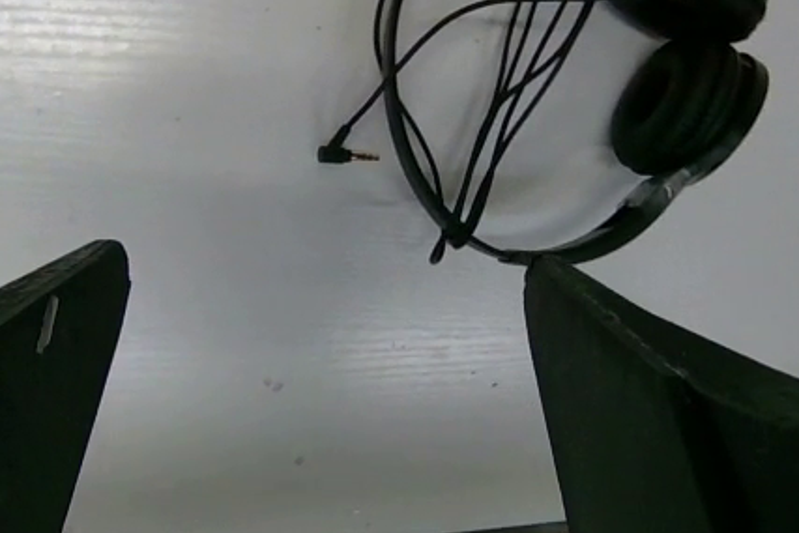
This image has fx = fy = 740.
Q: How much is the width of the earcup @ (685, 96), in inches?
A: Maybe 2.6 in.
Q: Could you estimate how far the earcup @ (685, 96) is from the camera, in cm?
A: Depth: 30.6 cm.
